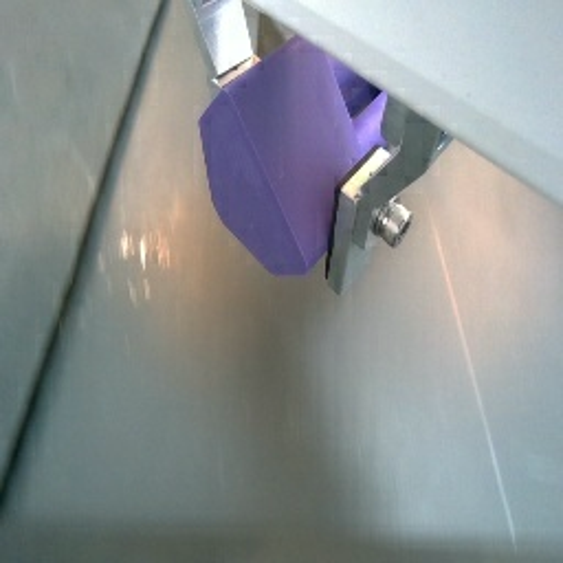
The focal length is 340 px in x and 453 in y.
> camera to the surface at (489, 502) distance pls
Looks like 168 mm.
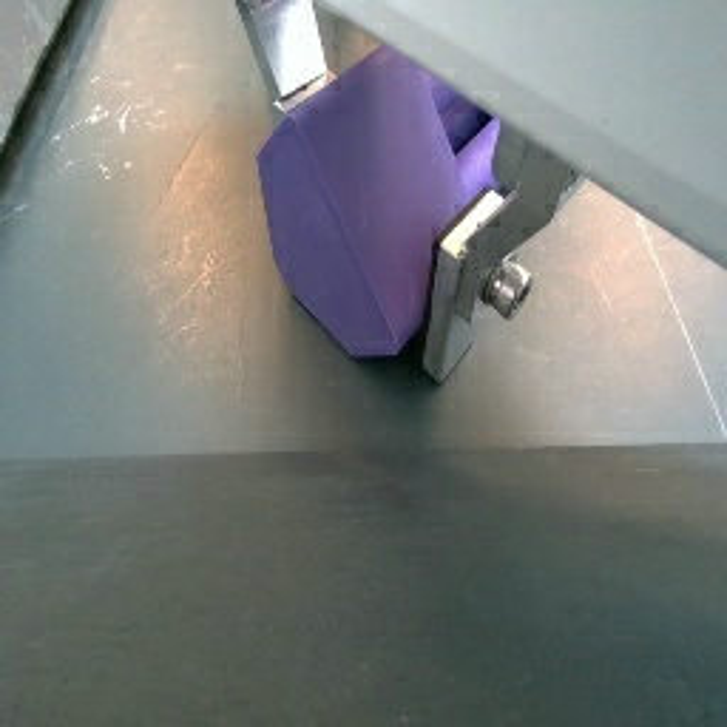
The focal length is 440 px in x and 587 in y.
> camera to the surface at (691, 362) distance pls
Looks like 135 mm.
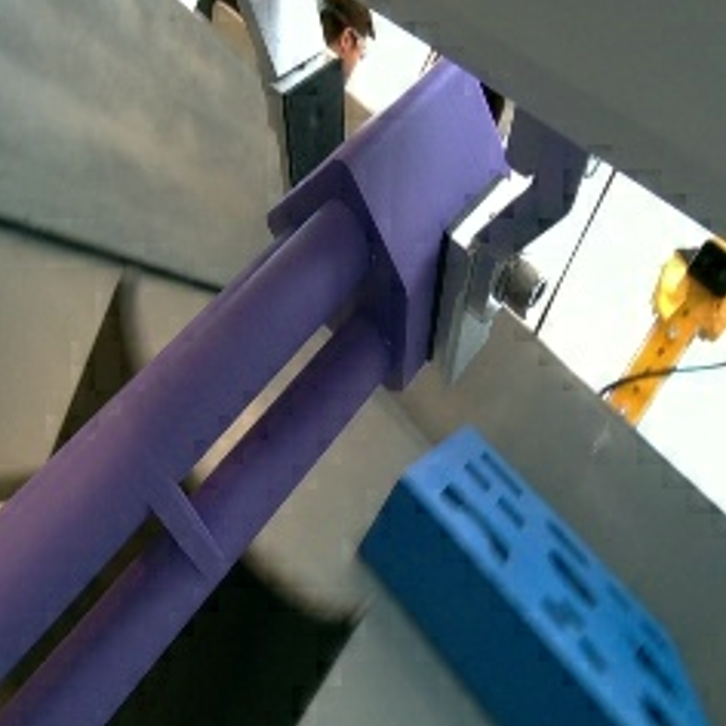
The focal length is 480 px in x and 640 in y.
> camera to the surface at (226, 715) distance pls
Looks like 136 mm.
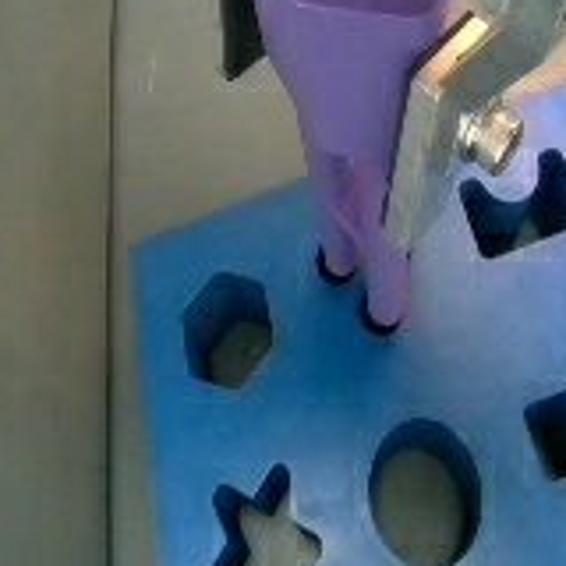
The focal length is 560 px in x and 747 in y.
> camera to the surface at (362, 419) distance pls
Looks like 230 mm.
